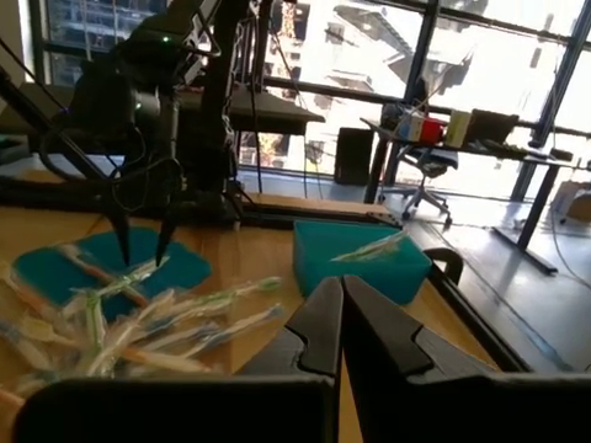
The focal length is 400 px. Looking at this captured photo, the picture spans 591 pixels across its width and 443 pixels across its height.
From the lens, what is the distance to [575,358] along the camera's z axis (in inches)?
74.07

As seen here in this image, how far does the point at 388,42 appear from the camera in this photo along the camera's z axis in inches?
132.92

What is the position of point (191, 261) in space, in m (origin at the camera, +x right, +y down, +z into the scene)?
(-0.150, 0.058, 0.581)

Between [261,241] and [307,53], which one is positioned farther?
[307,53]

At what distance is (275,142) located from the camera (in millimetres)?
3595

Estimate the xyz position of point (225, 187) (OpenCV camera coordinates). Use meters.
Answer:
(-0.127, -0.062, 0.736)

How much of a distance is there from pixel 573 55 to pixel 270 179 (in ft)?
9.898

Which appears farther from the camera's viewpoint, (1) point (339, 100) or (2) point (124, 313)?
(1) point (339, 100)

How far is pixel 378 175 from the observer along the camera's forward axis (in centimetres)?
276.8

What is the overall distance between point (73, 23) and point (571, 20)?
4.254 meters

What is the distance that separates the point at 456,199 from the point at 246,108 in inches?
128.35

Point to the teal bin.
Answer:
[356,261]

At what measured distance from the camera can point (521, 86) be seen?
3650mm

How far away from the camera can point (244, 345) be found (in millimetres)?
439

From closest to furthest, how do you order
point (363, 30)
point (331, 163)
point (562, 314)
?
point (562, 314) → point (363, 30) → point (331, 163)

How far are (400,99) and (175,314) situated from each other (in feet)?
11.494

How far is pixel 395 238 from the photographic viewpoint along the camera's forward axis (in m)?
0.595

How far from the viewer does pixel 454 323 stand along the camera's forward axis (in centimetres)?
54.2
